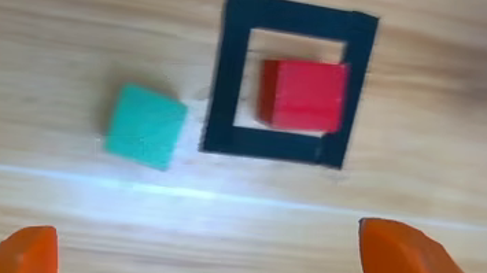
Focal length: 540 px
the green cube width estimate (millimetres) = 41
